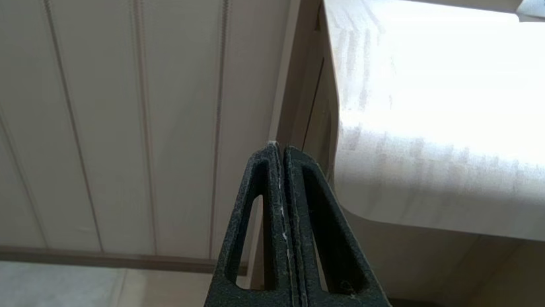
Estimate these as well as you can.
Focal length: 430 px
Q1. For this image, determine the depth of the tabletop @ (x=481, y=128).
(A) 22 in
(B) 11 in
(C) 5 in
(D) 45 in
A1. (B) 11 in

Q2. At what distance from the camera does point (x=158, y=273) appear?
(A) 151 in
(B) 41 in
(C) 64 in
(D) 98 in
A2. (B) 41 in

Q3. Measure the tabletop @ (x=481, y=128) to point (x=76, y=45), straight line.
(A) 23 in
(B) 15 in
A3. (A) 23 in

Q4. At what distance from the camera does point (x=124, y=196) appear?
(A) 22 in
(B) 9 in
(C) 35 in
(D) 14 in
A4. (C) 35 in

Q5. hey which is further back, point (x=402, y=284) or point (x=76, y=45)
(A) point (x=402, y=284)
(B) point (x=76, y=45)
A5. (A) point (x=402, y=284)

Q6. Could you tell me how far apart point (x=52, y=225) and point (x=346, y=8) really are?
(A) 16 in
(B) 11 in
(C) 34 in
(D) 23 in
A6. (C) 34 in

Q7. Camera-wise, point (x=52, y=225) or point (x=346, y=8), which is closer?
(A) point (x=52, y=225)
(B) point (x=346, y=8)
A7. (B) point (x=346, y=8)

